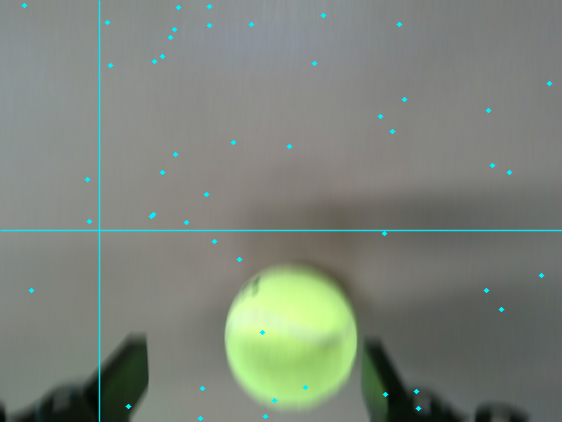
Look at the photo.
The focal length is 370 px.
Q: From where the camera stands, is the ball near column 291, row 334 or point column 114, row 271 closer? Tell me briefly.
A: Looks like the ball near column 291, row 334.
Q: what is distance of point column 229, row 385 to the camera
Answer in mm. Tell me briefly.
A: Roughly 241 mm.
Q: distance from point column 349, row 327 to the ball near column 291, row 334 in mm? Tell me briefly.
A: Approximately 28 mm.
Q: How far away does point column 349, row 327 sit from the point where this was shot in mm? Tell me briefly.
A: About 151 mm.
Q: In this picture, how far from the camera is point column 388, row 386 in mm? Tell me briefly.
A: Its depth is about 114 mm.
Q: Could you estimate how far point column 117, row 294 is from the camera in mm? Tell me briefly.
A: Its depth is about 238 mm.
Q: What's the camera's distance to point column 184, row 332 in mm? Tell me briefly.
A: Close to 236 mm.
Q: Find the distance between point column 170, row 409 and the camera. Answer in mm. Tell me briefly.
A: I'd estimate 257 mm.
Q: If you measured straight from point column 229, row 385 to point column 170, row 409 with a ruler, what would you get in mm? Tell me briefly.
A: That's roughly 54 mm.
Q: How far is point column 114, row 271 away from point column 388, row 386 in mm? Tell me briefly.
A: Best guess: 185 mm.
